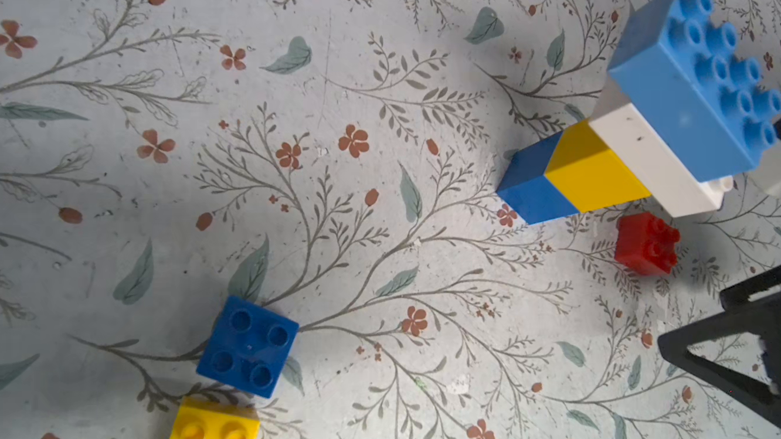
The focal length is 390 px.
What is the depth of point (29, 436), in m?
0.148
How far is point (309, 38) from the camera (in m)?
0.205
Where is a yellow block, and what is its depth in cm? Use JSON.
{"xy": [587, 173], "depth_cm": 19.0}
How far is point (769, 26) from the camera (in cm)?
39.5
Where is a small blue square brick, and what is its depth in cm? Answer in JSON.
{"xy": [251, 339], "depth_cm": 16.3}
